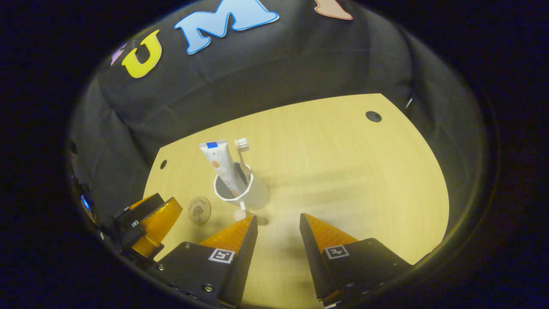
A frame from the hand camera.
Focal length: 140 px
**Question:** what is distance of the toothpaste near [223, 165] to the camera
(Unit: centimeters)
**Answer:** 19.8 cm

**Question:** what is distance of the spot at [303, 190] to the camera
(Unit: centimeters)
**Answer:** 27.6 cm

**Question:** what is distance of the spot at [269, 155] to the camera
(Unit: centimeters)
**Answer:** 36.0 cm

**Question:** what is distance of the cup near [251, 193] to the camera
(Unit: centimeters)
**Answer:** 21.7 cm

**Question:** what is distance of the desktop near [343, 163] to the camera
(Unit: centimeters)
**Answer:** 28.0 cm

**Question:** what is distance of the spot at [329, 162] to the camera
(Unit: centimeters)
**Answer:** 29.3 cm

